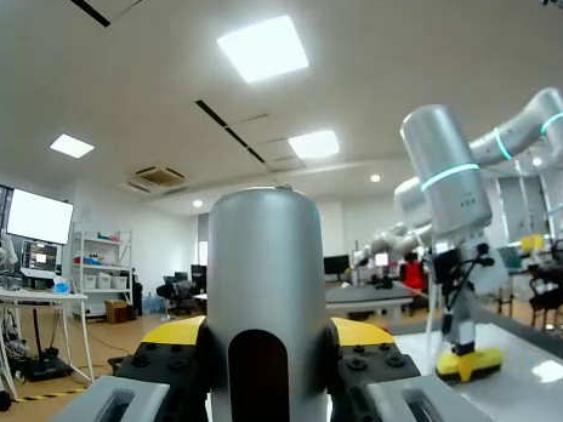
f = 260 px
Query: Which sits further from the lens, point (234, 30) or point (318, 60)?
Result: point (318, 60)
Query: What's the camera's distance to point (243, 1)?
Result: about 1.34 m
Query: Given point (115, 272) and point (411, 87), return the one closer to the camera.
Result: point (411, 87)
